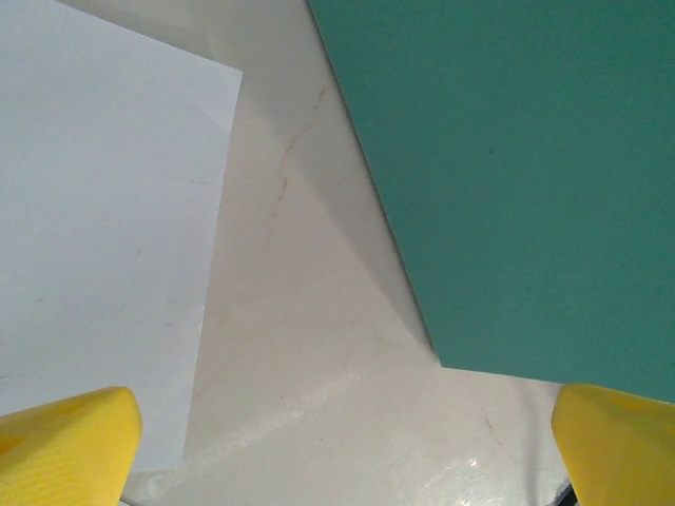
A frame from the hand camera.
how far away is the surface at 66,95 from the camera in this shot
[A] 183 millimetres [B] 325 millimetres
Answer: A
At what distance from the camera does the surface at 354,149 appear?
[A] 443 millimetres [B] 743 millimetres [C] 264 millimetres
Answer: C
ok so the surface at 302,364 and the surface at 153,371, which one is further away from the camera in this shot
[A] the surface at 153,371 [B] the surface at 302,364
Answer: B
Is it more than 200 millimetres from the camera to the surface at 409,428?
[A] No [B] Yes
Answer: B
What's the range from the camera to the surface at 46,37?
[A] 179 millimetres [B] 340 millimetres
Answer: A
